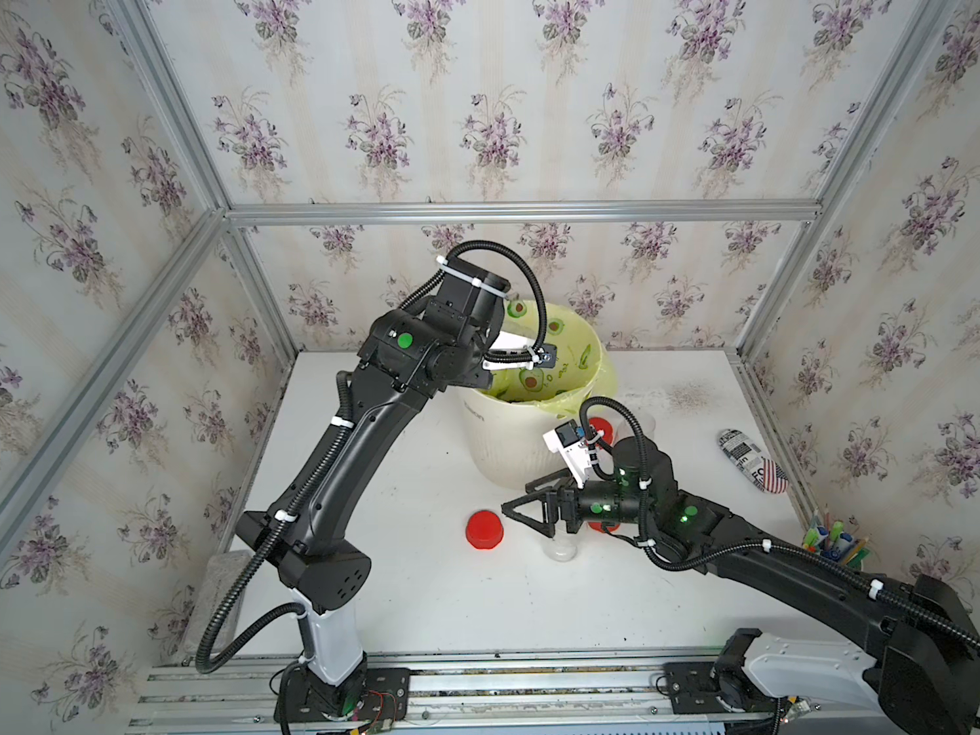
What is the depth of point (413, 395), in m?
0.45
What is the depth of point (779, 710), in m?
0.71
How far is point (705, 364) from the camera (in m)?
1.23
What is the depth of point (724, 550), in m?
0.54
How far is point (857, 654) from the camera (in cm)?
51.1
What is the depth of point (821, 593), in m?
0.47
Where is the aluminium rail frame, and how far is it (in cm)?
(560, 703), 74.1 cm
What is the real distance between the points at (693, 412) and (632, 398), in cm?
14.2
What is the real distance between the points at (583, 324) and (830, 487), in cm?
62.4
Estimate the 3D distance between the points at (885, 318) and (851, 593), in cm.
62.0
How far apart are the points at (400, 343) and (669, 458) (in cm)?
34.9
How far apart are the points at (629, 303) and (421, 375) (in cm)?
85.1
